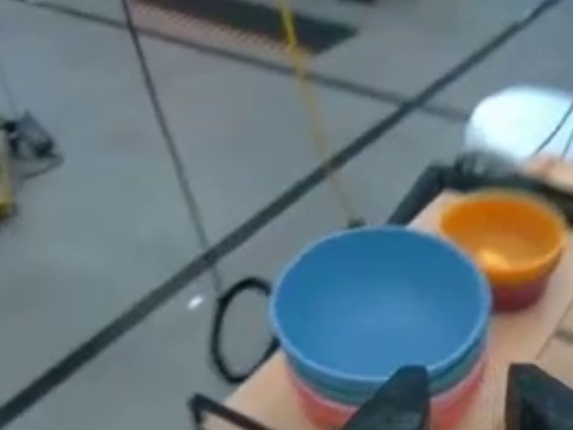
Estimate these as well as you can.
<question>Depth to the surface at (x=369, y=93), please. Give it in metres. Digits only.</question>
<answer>3.26</answer>
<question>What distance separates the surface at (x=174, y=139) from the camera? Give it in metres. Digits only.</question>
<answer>3.00</answer>
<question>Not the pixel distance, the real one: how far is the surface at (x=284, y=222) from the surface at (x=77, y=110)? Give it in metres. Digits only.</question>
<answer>1.27</answer>
